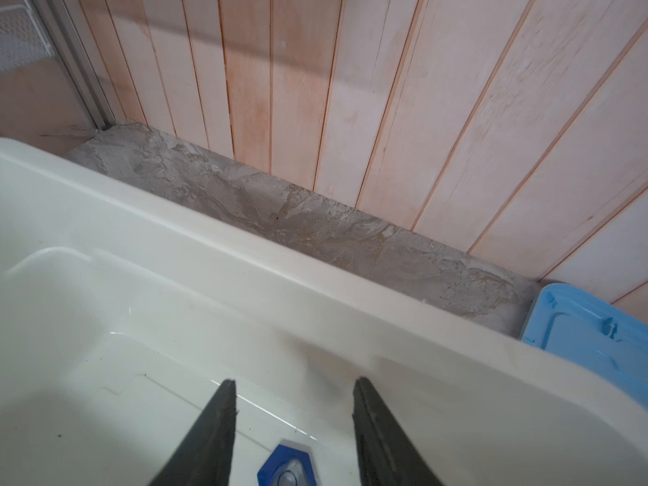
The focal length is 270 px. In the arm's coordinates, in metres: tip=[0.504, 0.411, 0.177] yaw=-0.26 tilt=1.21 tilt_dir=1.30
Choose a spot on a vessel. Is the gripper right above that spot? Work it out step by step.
Vessel: at (286, 465)
Going straight down, the gripper lands at: (287, 451)
Offset right in the picture ≈ -0.001 m
Offset up in the picture ≈ -0.009 m
Picture right, in the arm's axes = (cos(yaw), sin(yaw)) = (cos(-0.26), sin(-0.26)) = (0.966, -0.257)
Picture up, in the arm's axes = (-sin(yaw), cos(yaw)) = (0.257, 0.966)
Move = offset right * picture right + offset up * picture up = -0.001 * (0.966, -0.257) + (-0.009) * (0.257, 0.966) = (-0.003, -0.008) m
Goal = tip + move = (0.504, 0.411) + (-0.003, -0.008) = (0.501, 0.403) m
Distance to move = sqrt((-0.003)^2 + (-0.008)^2) = 0.009 m
Lined up (within 0.02 m)? 0.009 < 0.02, so yes
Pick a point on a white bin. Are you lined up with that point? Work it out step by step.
White bin: at (218, 261)
Going straight down, the gripper lands at: (287, 451)
Offset right in the picture ≈ -0.031 m
Offset up in the picture ≈ 0.048 m
Picture right, in the arm's axes = (cos(yaw), sin(yaw)) = (cos(-0.26), sin(-0.26)) = (0.966, -0.257)
Picture up, in the arm's axes = (-sin(yaw), cos(yaw)) = (0.257, 0.966)
Move = offset right * picture right + offset up * picture up = -0.031 * (0.966, -0.257) + 0.048 * (0.257, 0.966) = (-0.018, 0.054) m
Goal = tip + move = (0.504, 0.411) + (-0.018, 0.054) = (0.486, 0.465) m
Distance to move = sqrt((-0.018)^2 + 0.054^2) = 0.057 m
Lined up (within 0.02 m)? 0.057 >= 0.02, so no
